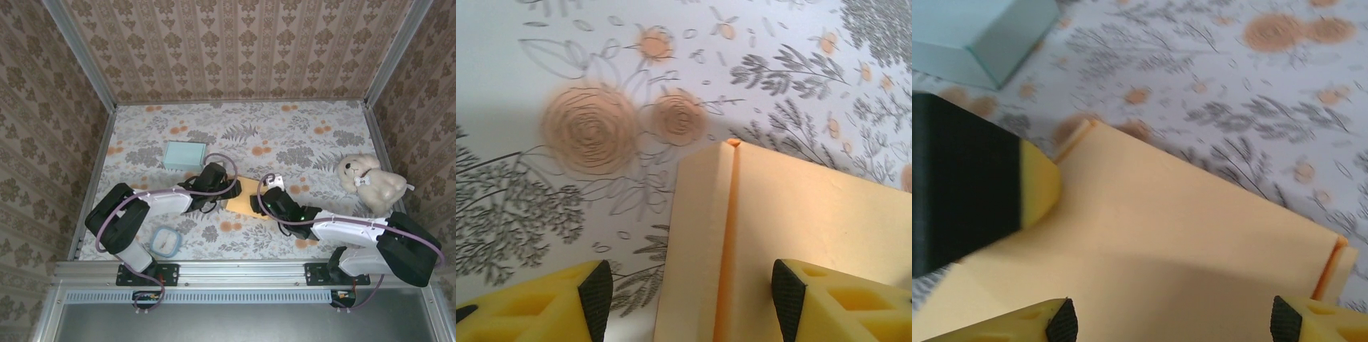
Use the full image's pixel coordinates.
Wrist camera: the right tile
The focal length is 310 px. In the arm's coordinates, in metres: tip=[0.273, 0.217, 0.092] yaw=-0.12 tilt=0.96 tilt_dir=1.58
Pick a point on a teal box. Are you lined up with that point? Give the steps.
Teal box: pixel (984, 36)
Where the gripper would land if it went straight down: (1193, 327)
Offset right in the picture ≈ -0.154 m
Offset up in the picture ≈ 0.219 m
Picture right, in the arm's axes = (cos(yaw), sin(yaw)) = (cos(-0.12), sin(-0.12)) = (0.993, -0.120)
Picture up, in the arm's axes = (-sin(yaw), cos(yaw)) = (0.120, 0.993)
Move = offset right × picture right + offset up × picture up = -0.154 × (0.993, -0.120) + 0.219 × (0.120, 0.993) = (-0.127, 0.236) m
Goal = tip + move = (0.273, 0.217) + (-0.127, 0.236) = (0.146, 0.453) m
Distance to move = √((-0.127)² + 0.236²) = 0.268 m
Lined up (within 0.02 m)? 0.268 ≥ 0.02, so no
